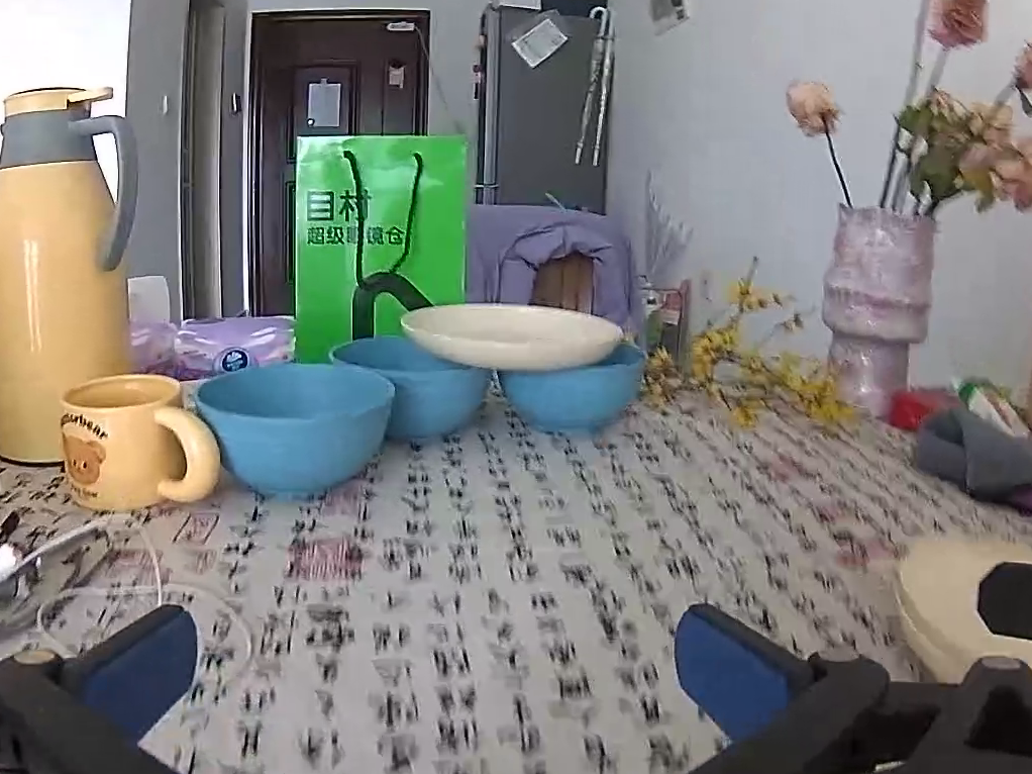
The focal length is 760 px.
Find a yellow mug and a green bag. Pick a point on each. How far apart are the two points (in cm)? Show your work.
Yellow mug: pixel (134, 452), depth ≈ 48.0 cm
Green bag: pixel (382, 206), depth ≈ 70.7 cm
Gap across the image ≈ 27.3 cm
Depth gap = 70.7 − 48.0 = 22.7 cm
Distance = √(gap across the image² + depth gap²) = √(27.3² + 22.7²) = 35.5 cm
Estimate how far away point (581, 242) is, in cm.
135.6
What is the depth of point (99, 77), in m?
2.444
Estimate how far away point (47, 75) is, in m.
2.415
